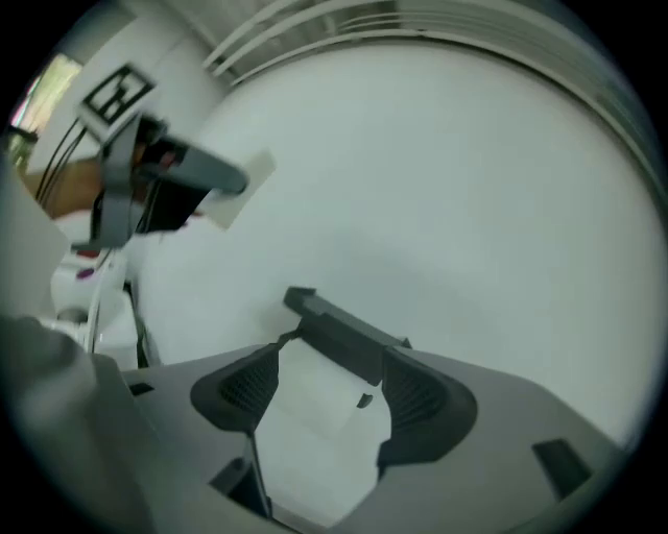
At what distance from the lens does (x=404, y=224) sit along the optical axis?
0.830ft

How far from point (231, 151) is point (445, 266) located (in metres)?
0.846

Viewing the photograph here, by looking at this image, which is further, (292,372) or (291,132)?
(291,132)

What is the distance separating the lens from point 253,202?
0.384 metres

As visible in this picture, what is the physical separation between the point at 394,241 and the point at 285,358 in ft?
0.997

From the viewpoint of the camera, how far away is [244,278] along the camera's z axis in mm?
350

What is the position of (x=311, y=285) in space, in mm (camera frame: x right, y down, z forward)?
(-40, 34, 288)

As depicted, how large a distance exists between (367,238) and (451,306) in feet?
0.584

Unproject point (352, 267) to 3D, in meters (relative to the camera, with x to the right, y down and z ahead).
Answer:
(0.033, 0.001, 0.270)

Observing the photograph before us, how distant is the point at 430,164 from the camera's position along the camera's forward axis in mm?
252

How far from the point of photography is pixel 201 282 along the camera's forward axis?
41.5cm

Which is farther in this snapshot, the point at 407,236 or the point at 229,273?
the point at 229,273

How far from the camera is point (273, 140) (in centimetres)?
42.8

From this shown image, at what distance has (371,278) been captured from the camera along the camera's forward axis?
257mm

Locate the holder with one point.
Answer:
[339, 332]

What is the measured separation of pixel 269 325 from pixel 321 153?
1.376ft

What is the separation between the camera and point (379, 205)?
27.2 centimetres
